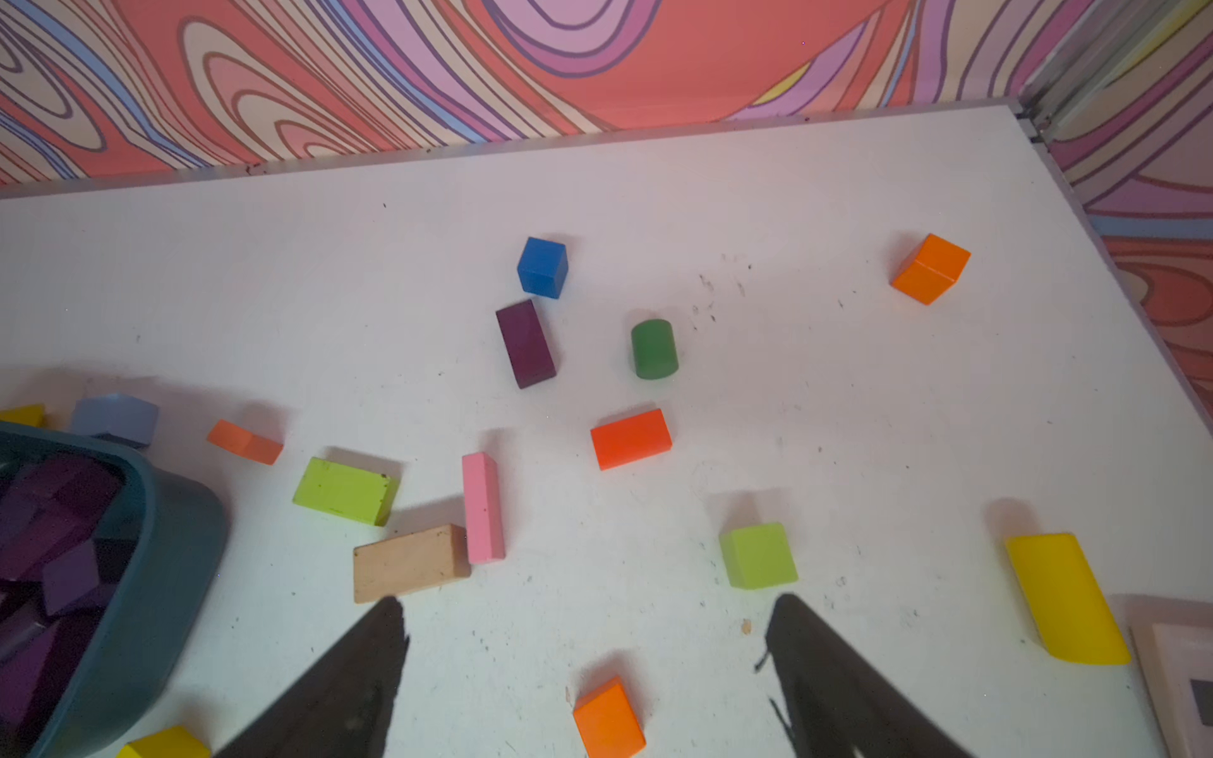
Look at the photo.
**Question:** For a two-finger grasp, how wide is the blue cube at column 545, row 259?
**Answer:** Something like 3.6 cm.

